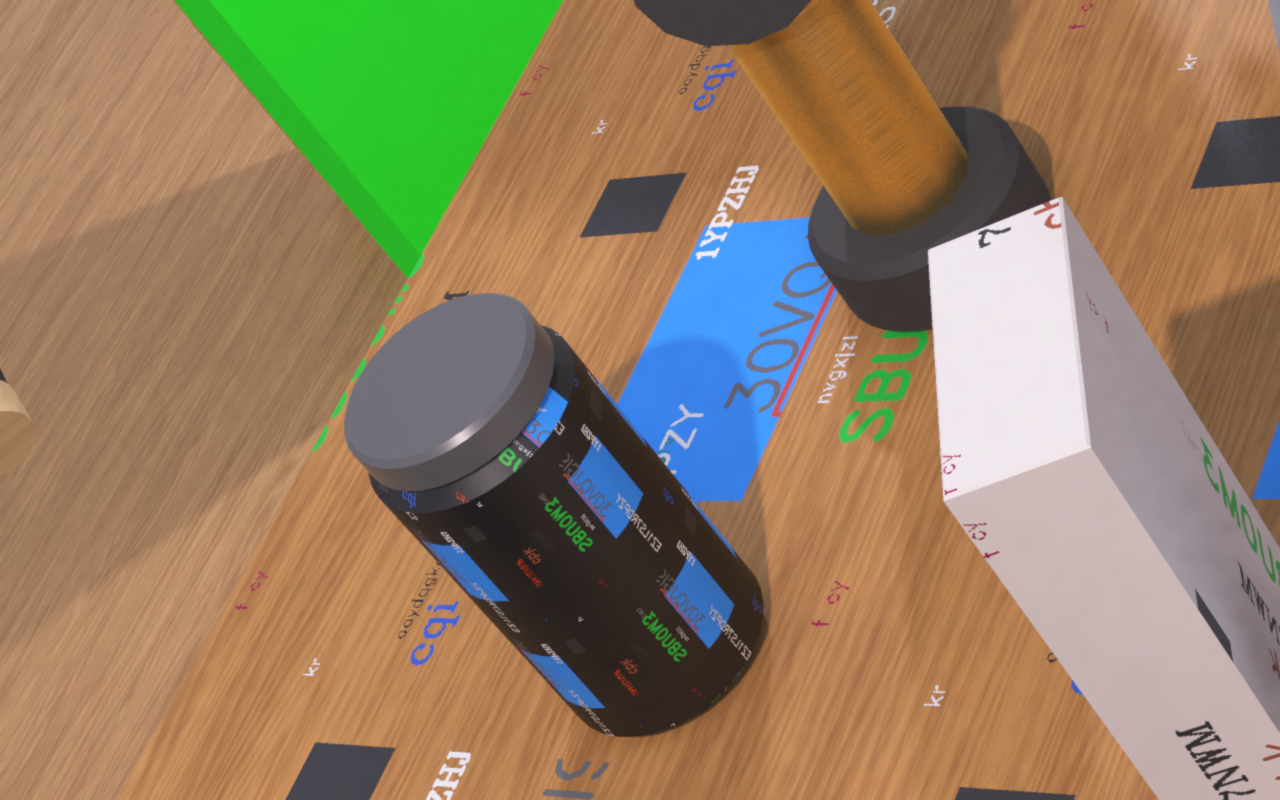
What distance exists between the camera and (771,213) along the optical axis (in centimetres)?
110.4

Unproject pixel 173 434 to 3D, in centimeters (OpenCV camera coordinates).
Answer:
(-40.4, 3.0, 251.4)

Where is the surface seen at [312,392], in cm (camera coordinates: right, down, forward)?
(-27.6, -0.6, 244.4)

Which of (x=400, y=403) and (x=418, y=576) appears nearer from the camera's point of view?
(x=400, y=403)

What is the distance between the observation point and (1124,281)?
976 millimetres

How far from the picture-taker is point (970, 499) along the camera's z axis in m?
0.69

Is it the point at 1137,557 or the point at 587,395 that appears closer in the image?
the point at 1137,557

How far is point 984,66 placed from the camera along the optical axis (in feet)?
3.59

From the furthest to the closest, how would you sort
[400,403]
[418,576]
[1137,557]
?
1. [418,576]
2. [400,403]
3. [1137,557]

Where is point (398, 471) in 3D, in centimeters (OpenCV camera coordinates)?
(-7.2, 2.1, 86.8)

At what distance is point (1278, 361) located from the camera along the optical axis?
0.91m

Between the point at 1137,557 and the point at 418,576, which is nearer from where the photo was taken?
the point at 1137,557

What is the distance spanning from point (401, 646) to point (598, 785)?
0.13m

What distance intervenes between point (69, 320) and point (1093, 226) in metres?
1.87

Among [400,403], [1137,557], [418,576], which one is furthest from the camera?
[418,576]

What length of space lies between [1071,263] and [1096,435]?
0.06 m

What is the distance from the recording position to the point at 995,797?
2.814ft

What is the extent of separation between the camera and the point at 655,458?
919 mm

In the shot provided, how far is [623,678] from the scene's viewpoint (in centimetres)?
92.4

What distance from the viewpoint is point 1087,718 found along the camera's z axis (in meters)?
0.86

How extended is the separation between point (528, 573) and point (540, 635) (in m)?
0.03

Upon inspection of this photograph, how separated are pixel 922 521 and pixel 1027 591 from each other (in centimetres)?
24.3

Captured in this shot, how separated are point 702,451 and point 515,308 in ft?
0.54
